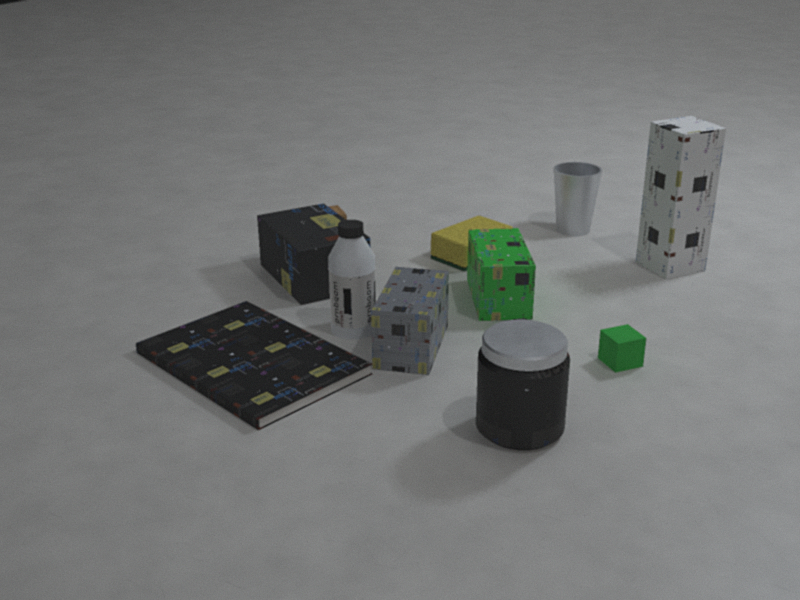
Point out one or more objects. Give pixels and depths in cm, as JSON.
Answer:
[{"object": "book", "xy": [254, 363], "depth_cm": 106.1}]

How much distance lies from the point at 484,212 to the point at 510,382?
673 millimetres

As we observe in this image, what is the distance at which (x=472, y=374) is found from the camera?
1.063 m

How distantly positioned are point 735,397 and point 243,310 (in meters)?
0.583

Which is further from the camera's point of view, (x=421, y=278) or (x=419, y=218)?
(x=419, y=218)

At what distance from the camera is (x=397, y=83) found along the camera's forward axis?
2357 millimetres

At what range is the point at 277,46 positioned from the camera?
280.0 cm

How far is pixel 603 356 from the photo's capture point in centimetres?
108.2

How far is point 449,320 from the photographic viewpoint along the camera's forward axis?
46.59 inches

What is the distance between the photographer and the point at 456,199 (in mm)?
1586

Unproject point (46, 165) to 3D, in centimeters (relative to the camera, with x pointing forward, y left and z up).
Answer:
(176.9, 65.6, 24.9)

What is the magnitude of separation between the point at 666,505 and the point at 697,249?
0.533 meters

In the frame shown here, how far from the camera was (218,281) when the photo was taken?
1.294 metres

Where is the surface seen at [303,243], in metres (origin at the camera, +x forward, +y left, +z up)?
(1.214, 0.123, 0.072)

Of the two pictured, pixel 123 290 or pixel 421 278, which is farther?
pixel 123 290

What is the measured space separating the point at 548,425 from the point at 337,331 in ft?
1.066

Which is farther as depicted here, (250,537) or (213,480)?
(213,480)

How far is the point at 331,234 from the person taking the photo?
1242 mm
